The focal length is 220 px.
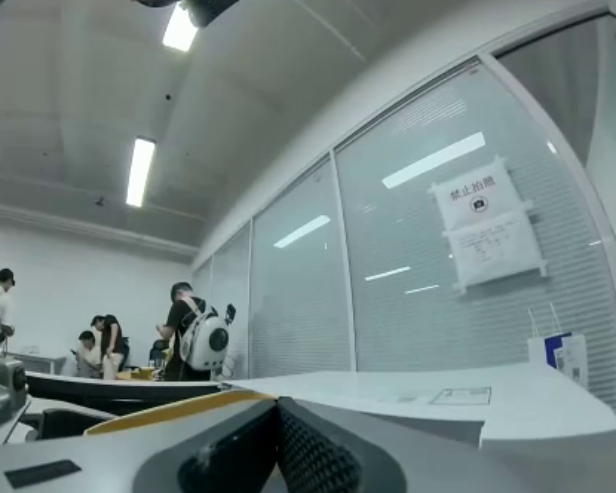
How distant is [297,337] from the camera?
130.7cm

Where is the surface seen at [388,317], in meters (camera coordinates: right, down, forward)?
(0.360, 0.301, 0.942)

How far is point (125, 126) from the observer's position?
218.9 cm

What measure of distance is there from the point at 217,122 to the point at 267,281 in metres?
2.04

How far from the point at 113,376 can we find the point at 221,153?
3.04m

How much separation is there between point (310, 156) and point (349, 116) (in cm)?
40.4

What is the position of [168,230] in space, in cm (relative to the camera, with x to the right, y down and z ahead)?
(-237.5, -34.0, 346.1)

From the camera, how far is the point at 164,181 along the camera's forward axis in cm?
307.6

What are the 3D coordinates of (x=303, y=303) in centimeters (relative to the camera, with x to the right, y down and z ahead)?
(-2.4, 35.2, 135.8)

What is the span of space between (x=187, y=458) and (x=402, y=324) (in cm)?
98.4

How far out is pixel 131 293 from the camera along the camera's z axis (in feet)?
9.09

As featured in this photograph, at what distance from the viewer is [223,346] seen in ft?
4.74

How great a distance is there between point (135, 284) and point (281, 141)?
295.9 centimetres

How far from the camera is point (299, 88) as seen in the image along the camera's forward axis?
219.2 centimetres

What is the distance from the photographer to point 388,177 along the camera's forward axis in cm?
115.8

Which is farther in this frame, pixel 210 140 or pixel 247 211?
pixel 210 140

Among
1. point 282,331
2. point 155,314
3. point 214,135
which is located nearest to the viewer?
point 282,331

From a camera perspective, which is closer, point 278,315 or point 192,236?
point 278,315

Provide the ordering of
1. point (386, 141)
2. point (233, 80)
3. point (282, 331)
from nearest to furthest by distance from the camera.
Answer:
point (386, 141) < point (282, 331) < point (233, 80)

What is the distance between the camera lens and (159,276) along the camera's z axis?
3.17 metres

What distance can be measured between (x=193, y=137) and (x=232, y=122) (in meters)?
0.54

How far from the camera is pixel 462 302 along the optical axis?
746 mm
